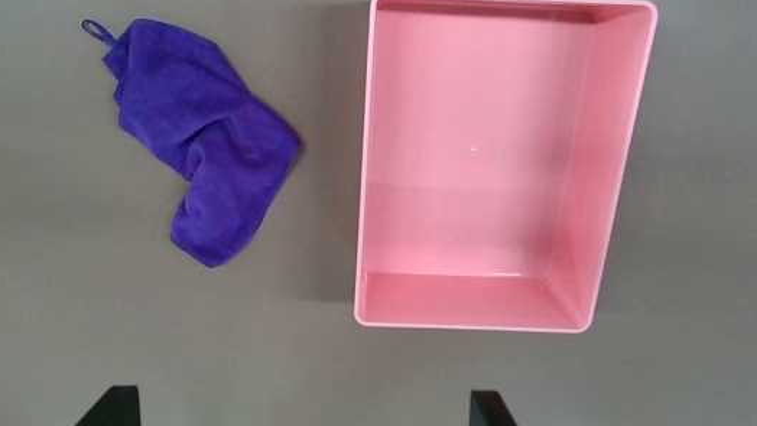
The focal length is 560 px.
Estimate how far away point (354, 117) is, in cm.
59.5
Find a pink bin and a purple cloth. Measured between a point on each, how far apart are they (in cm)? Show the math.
Pink bin: at (380, 158), depth ≈ 60.8 cm
Purple cloth: at (207, 137), depth ≈ 57.7 cm
Difference across the image ≈ 18.1 cm
Depth difference = 60.8 - 57.7 = 3.1 cm
Total distance = √(difference across the image² + depth difference²) = √(18.1² + 3.1²) = 18.4 cm
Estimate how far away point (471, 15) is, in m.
0.557
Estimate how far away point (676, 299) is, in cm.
66.9
